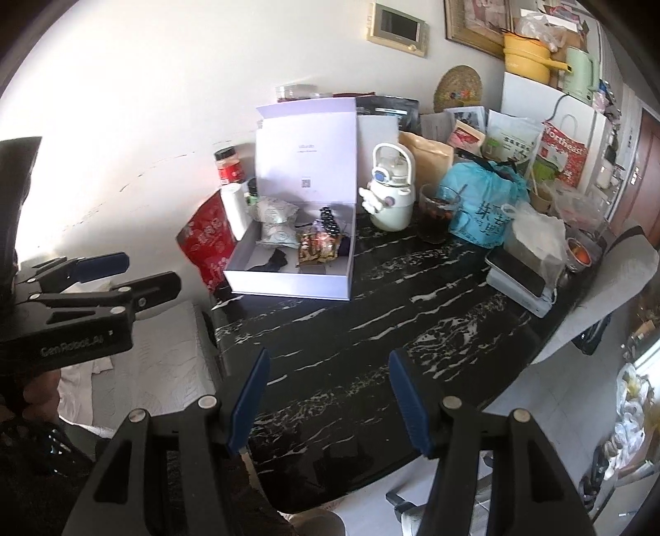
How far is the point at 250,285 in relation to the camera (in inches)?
15.04

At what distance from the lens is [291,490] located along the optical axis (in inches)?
7.70

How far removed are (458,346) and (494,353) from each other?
0.061 metres

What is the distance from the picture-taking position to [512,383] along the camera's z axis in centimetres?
26.3

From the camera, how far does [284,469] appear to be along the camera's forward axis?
0.698ft

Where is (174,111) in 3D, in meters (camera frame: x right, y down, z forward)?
(-0.326, -0.351, 0.376)

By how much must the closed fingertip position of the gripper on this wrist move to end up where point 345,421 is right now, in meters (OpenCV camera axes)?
(0.019, 0.125, 0.124)

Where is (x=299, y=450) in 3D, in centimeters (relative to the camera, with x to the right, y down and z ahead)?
(-3.2, 18.8, 22.9)

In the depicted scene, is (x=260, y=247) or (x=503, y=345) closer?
(x=503, y=345)

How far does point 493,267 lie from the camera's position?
373 mm

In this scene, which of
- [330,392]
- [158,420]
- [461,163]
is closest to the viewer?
[158,420]

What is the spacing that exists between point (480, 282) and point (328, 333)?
27.9cm

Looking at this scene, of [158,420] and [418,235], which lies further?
[418,235]

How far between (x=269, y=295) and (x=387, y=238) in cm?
24.6

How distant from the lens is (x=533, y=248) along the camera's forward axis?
1.087 feet

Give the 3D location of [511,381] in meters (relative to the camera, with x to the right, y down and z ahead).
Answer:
(0.255, 0.144, 0.263)

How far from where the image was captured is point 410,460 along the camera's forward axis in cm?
21.5

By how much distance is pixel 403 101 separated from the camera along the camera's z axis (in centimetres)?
44.3

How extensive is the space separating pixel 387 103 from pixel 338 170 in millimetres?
209

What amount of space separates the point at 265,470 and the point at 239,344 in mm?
178

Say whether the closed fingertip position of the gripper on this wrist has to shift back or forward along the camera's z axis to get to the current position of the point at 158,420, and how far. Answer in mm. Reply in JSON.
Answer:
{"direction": "back", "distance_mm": 65}

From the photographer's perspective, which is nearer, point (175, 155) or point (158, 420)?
point (158, 420)

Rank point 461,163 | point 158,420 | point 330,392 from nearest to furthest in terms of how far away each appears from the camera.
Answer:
point 158,420, point 330,392, point 461,163

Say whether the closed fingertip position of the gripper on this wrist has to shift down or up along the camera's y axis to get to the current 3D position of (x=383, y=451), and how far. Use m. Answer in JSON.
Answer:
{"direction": "down", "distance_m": 0.153}

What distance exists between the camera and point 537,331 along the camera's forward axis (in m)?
0.306

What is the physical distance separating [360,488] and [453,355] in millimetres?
208

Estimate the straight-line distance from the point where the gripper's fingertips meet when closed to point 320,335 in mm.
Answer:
214
